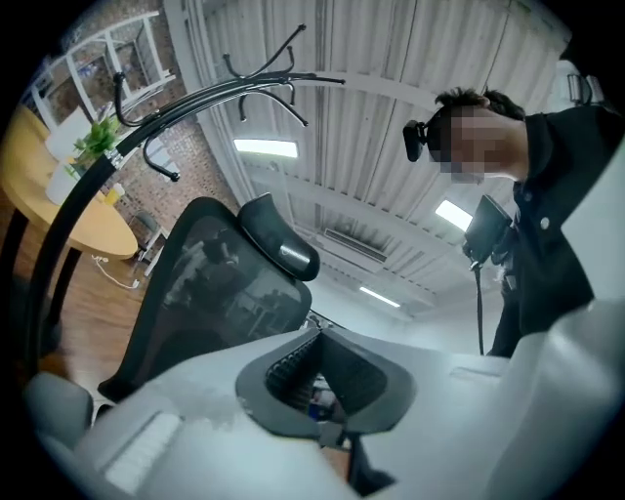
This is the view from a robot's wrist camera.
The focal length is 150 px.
How far is the spot at (246, 276) from me, looking through this camera? Measure in m. Digits only. Answer: 0.37
Let me know the depth of the spot at (301, 168). Measure in m. Digits only. Answer: 2.34
For this image, is the camera closer to the spot at (357, 144) or not, when compared with the spot at (391, 310)? Answer: Yes
